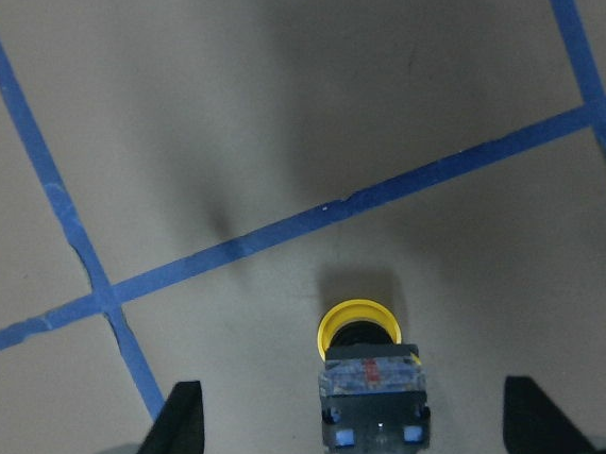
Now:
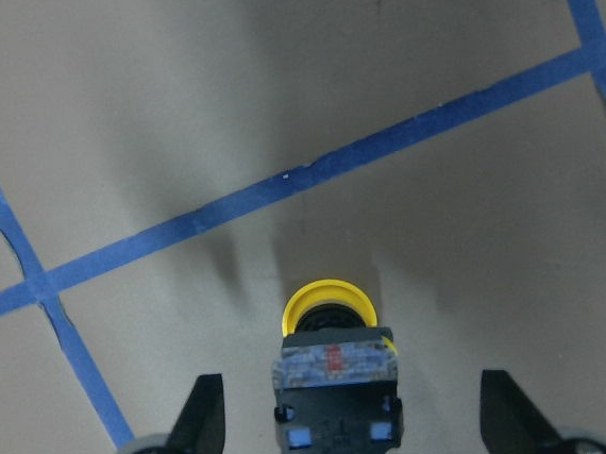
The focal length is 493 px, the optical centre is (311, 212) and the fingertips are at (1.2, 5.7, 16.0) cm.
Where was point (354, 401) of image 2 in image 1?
[390, 408]
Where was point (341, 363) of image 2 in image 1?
[378, 374]
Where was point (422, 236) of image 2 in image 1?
[443, 264]
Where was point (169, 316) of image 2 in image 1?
[217, 328]
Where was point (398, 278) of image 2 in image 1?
[420, 299]
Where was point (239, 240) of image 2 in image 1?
[281, 263]
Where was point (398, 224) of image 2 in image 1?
[421, 253]
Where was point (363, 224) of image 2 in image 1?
[391, 252]
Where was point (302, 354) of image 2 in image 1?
[344, 366]
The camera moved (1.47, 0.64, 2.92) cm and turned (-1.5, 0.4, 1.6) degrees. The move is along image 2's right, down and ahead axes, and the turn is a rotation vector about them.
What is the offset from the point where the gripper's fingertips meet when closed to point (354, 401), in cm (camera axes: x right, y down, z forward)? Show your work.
Same point in image 1: (390, 408)
Lens distortion: small
Corrected for the turn = (390, 408) rotated by (1.5, -0.4, -1.6) degrees = (391, 391)
Shift in x = 391 - 354 = 37 px
Pixels from centre = 391 - 311 = 80 px
Depth = (focal length · move right - pixels from centre · move ahead) / shift = (493 · 1.47 - 80 · 2.92) / 37 = (724.71 - 233.6) / 37 = 491.11 / 37 = 13.3 cm
Right of the camera = (x - centre x) · depth / focal length = (354 - 311) · 13.3 / 493 = 1.2 cm
Down from the camera = (y - centre y) · depth / focal length = (401 - 212) · 13.3 / 493 = 5.1 cm
From the fingertips = (right, down, depth) - fingertips = (1.2, 5.1, 13.3) - (1.2, 5.7, 16.0) = (0.0, -0.6, -2.7) cm
Would closing now pinch that exact spot? maybe
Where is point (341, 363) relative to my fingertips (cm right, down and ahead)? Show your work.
Same point in image 1: (378, 374)
Lens distortion: small
Corrected for the turn = (378, 374) rotated by (1.5, -0.4, -1.6) degrees = (378, 358)
Shift in x = 378 - 341 = 37 px
Pixels from centre = 378 - 311 = 67 px
Depth = (focal length · move right - pixels from centre · move ahead) / shift = (493 · 1.47 - 67 · 2.92) / 37 = (724.71 - 195.64) / 37 = 529.07 / 37 = 14.3 cm
Right of the camera = (x - centre x) · depth / focal length = (341 - 311) · 14.3 / 493 = 0.9 cm
Down from the camera = (y - centre y) · depth / focal length = (363 - 212) · 14.3 / 493 = 4.4 cm
From the fingertips = (right, down, depth) - fingertips = (0.9, 4.4, 14.3) - (1.2, 5.7, 16.0) = (-0.3, -1.3, -1.7) cm
Would closing now pinch that exact spot? maybe
